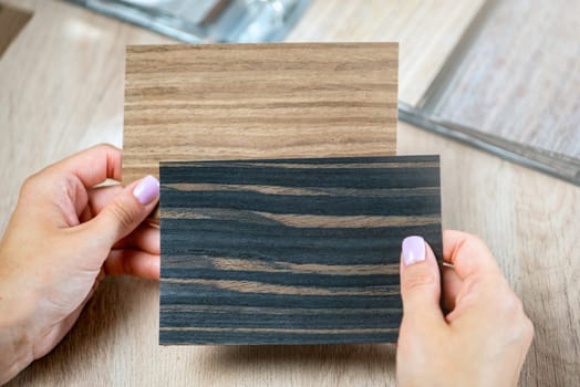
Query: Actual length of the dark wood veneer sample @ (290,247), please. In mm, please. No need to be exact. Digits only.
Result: 144
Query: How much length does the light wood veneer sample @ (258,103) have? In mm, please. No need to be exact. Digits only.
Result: 147
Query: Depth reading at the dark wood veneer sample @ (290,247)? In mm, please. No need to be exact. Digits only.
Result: 478
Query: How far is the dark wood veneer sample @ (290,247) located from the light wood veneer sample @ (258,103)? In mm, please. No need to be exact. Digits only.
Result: 84
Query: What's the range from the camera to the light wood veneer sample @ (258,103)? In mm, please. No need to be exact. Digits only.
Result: 509
